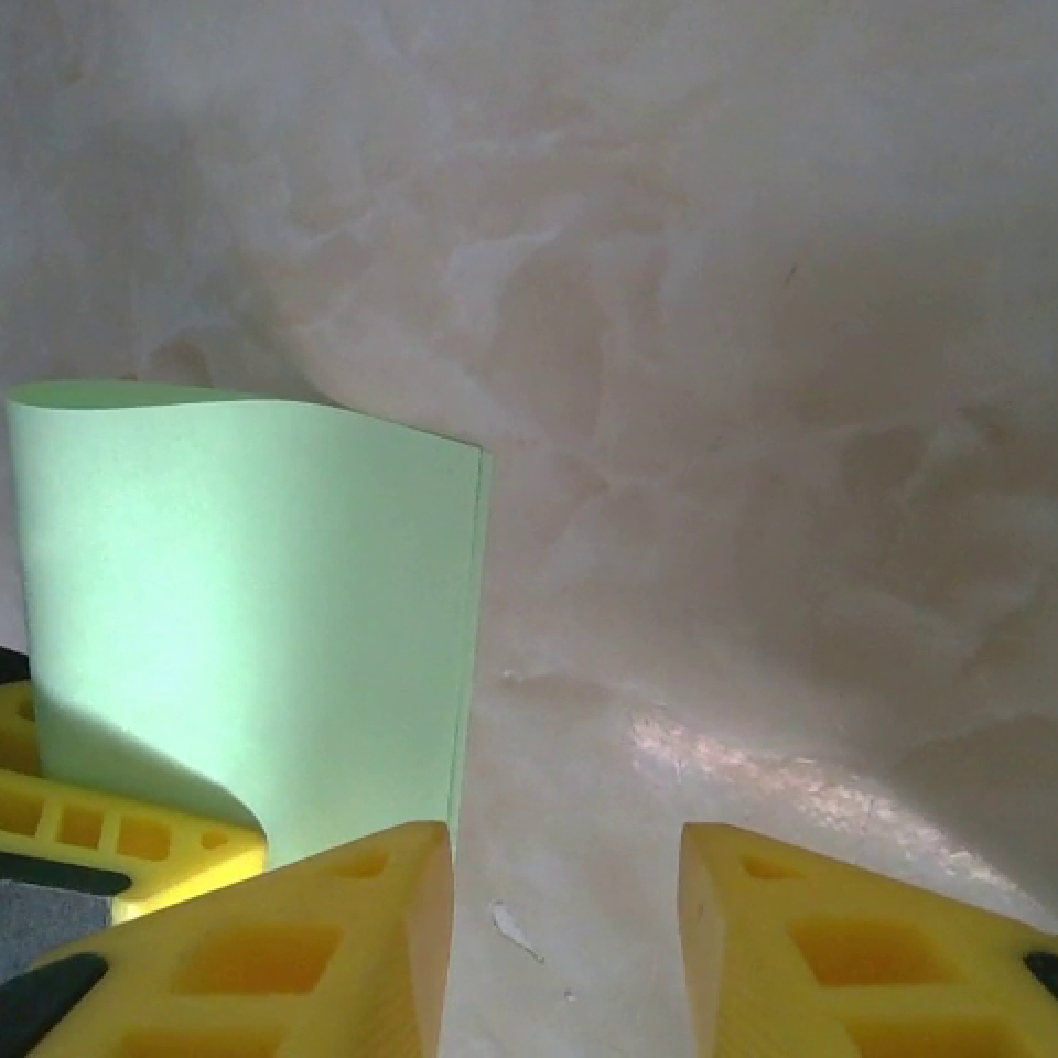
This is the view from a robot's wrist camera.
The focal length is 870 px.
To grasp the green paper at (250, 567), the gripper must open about 8 cm.
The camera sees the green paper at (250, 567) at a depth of 15 cm.
